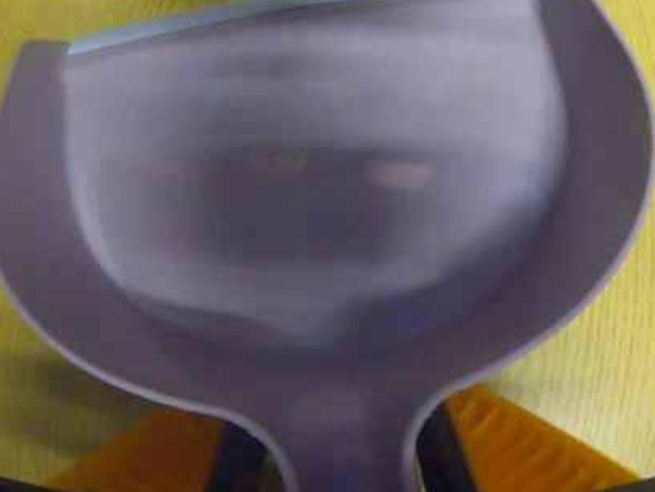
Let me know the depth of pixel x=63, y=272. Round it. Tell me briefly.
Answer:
About 0.14 m from the camera.
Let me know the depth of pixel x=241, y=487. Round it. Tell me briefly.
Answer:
About 0.10 m from the camera.
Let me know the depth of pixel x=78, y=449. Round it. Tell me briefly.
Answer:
About 0.16 m from the camera.
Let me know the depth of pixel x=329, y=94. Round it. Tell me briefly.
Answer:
About 0.16 m from the camera.
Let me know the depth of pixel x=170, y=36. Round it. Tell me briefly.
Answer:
About 0.17 m from the camera.
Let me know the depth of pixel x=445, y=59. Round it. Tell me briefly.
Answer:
About 0.16 m from the camera.
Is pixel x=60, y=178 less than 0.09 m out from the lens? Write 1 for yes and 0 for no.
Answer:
0
